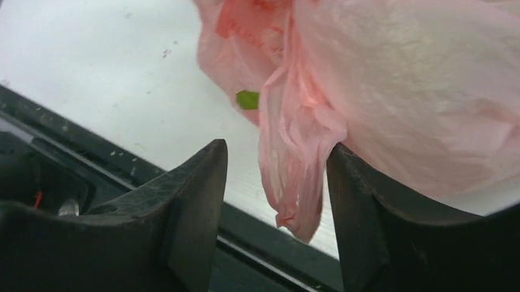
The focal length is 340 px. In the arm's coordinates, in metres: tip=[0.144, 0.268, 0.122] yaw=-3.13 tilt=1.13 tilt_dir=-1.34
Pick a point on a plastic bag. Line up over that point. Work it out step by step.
Plastic bag: pixel (454, 76)
Where the gripper would land: (284, 149)
Gap right in the image ≈ 0.073 m
Gap up in the image ≈ 0.027 m
Image right, in the arm's axes = (cos(yaw), sin(yaw)) = (cos(-3.13), sin(-3.13)) = (-1.000, -0.012)
Image up, in the arm's axes = (-sin(yaw), cos(yaw)) = (0.012, -1.000)
Move = gap right * image right + gap up * image up = 0.073 * (-1.000, -0.012) + 0.027 * (0.012, -1.000) = (-0.073, -0.028) m
New position = tip + move = (0.144, 0.268) + (-0.073, -0.028) = (0.071, 0.240) m
Distance to move = sqrt((-0.073)^2 + (-0.028)^2) = 0.078 m
Lined up before the move (within 0.02 m)? 0.078 >= 0.02, so no
